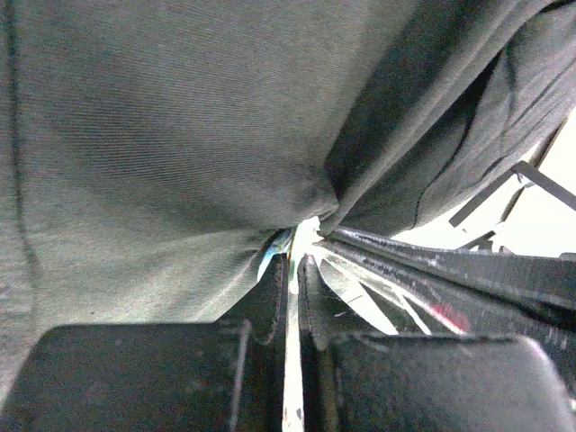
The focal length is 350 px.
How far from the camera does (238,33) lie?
78mm

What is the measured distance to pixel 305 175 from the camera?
0.427 feet

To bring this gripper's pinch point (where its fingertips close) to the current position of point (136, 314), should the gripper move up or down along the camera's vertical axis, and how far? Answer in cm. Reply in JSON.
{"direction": "down", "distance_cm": 2.0}

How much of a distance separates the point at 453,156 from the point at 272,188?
90 millimetres

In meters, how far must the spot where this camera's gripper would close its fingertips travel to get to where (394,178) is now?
0.06

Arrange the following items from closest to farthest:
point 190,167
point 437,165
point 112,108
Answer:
point 112,108 → point 190,167 → point 437,165

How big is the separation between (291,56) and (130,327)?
7.8 centimetres

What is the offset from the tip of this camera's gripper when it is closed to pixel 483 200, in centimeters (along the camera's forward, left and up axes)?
(18.9, -18.4, 3.5)

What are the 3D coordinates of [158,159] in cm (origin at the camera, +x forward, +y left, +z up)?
(8.8, 3.3, 1.4)

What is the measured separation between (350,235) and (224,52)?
0.09 m

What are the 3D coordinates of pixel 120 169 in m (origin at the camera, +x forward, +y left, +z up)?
(0.083, 0.041, 0.011)

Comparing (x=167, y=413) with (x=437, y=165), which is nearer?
(x=167, y=413)

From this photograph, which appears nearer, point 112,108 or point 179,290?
point 112,108

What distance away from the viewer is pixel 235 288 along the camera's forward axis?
0.17 m

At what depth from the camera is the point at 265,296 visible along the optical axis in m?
0.10

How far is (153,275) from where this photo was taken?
0.13 m

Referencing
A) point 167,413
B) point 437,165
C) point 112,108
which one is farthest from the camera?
point 437,165

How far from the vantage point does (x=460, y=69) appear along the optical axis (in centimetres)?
10.8

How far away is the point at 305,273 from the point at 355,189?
0.04m

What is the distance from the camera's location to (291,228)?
146mm

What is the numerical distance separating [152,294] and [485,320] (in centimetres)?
12.1

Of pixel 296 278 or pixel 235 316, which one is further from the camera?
pixel 296 278

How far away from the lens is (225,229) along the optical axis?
126 mm

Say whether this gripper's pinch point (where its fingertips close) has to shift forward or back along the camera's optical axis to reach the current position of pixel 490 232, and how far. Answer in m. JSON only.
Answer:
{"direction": "forward", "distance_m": 0.334}

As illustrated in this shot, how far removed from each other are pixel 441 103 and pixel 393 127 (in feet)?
0.07

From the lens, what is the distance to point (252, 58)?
0.08 metres

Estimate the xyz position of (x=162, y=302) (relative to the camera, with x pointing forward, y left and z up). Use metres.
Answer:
(0.143, 0.053, -0.035)
